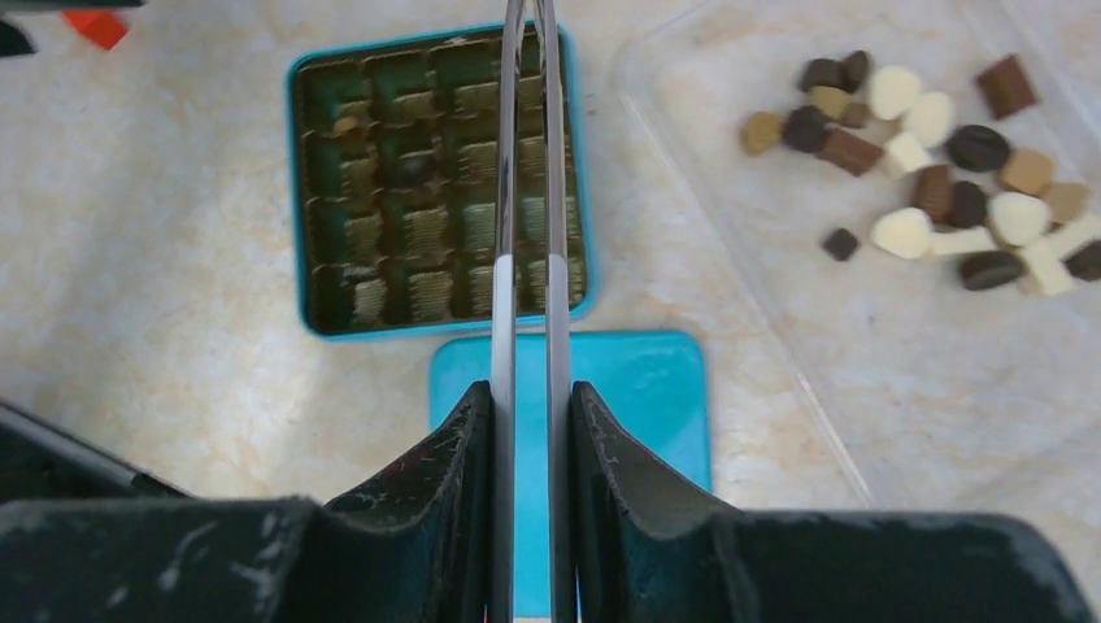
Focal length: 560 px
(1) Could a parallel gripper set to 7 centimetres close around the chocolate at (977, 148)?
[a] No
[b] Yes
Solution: b
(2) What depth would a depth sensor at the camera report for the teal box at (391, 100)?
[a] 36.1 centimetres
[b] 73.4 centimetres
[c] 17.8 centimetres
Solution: a
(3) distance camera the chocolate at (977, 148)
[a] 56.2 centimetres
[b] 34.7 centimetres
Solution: b
